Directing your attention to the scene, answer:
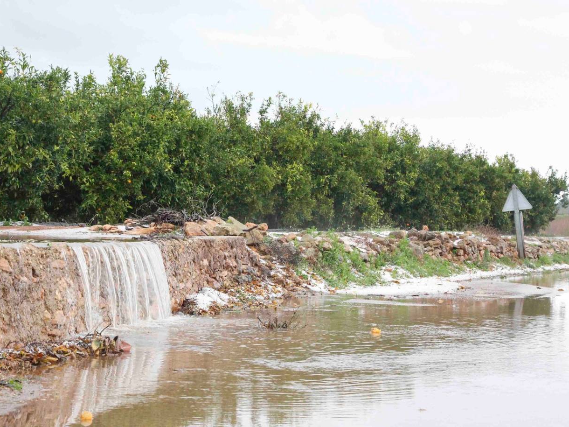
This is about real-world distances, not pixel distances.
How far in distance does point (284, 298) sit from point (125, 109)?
31.2ft

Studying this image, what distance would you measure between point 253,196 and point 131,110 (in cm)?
559

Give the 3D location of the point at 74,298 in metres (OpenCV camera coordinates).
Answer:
(-2.95, 1.20, 9.98)

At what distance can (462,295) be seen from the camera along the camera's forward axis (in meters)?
18.0

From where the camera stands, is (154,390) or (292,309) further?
(292,309)

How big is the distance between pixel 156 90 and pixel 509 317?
15.7 metres

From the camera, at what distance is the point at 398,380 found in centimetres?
803

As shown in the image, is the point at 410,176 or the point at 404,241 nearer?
the point at 404,241

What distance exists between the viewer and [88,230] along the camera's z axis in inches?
658

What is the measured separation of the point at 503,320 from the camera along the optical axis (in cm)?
1329

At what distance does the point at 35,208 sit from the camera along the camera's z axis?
781 inches

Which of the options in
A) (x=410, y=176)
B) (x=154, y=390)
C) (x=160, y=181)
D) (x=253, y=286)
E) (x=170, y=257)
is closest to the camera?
(x=154, y=390)

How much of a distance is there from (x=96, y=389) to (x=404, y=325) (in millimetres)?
6385

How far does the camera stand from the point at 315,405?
6863 mm

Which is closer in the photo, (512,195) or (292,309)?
(292,309)

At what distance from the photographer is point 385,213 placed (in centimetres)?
3665

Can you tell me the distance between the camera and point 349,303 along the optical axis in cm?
1522

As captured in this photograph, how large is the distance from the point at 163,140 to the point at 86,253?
11.1m

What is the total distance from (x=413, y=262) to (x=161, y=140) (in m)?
8.72

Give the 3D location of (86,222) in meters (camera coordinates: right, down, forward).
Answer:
(-6.02, 0.28, 21.54)

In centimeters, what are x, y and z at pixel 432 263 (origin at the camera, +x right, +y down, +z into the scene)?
(487, 165, 2340)

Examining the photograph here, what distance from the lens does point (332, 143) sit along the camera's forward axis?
1249 inches

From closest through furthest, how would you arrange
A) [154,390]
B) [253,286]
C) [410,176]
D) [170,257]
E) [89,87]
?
[154,390], [170,257], [253,286], [89,87], [410,176]
